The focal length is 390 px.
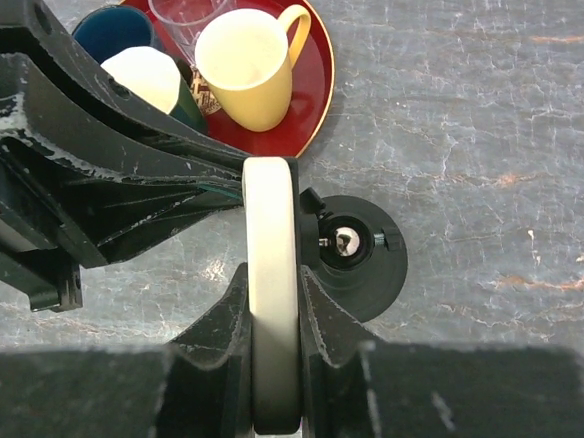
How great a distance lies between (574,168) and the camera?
384 mm

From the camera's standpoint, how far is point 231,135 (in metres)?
0.427

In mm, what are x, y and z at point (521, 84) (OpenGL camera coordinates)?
(242, 142, -412)

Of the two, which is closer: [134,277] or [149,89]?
[149,89]

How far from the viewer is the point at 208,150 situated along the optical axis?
0.529 ft

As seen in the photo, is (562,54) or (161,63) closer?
(161,63)

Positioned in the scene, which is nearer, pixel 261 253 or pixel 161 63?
pixel 261 253

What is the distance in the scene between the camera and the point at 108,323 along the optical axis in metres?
0.392

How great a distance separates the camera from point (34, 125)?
0.283ft

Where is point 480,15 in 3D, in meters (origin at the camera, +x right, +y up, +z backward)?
(0.212, 0.229, -0.438)

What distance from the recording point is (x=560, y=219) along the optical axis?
1.224 ft

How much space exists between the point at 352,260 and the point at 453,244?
0.396 ft

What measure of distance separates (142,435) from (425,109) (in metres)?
0.436

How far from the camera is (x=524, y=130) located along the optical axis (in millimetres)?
399

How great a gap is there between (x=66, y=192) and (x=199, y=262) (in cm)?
28.1

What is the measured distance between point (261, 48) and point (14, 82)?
275 mm

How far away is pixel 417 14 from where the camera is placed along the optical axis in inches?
17.56

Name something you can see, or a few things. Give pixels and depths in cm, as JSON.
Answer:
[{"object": "phone", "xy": [270, 226], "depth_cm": 9.7}, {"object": "yellow mug", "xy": [248, 66], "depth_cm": 33.0}]
